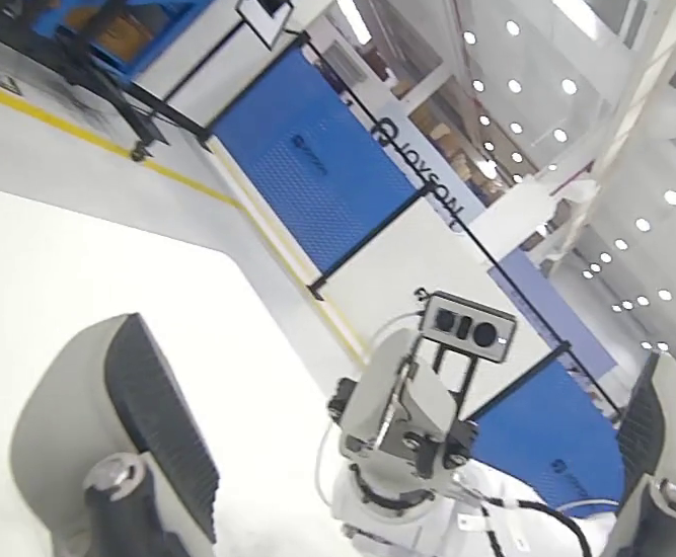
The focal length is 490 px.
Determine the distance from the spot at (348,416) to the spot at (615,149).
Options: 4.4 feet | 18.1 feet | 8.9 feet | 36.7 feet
18.1 feet
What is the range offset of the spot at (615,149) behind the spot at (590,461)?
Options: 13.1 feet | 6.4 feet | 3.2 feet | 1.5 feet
6.4 feet
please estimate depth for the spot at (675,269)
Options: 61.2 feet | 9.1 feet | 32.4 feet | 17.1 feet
17.1 feet
